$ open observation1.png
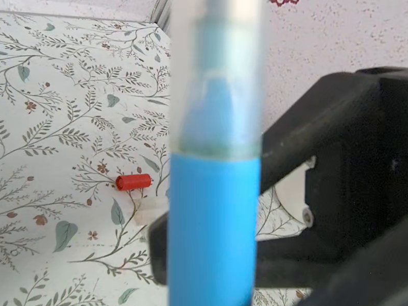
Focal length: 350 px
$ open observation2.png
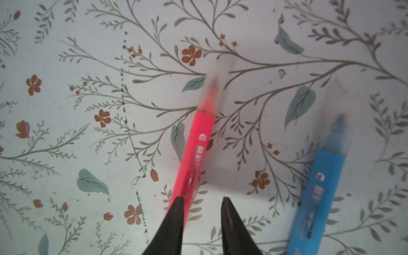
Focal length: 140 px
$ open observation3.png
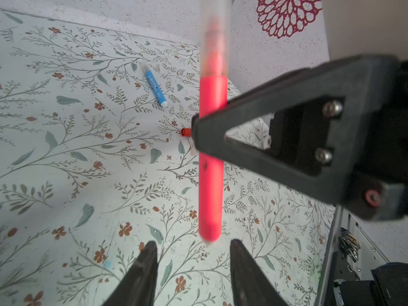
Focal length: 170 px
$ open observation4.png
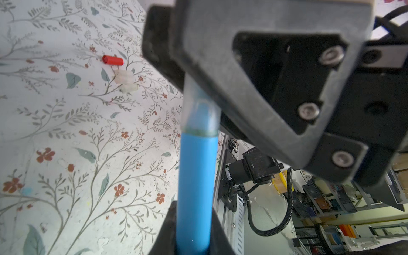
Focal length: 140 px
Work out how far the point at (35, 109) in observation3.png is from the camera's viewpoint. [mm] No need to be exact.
About 233 millimetres
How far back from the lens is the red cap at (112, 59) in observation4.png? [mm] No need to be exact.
About 301 millimetres
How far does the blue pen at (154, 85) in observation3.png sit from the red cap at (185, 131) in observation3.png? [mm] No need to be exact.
About 128 millimetres
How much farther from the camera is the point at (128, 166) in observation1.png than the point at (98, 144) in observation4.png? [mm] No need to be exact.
215 millimetres
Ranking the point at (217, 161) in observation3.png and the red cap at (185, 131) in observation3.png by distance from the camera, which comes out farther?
The red cap at (185, 131) in observation3.png
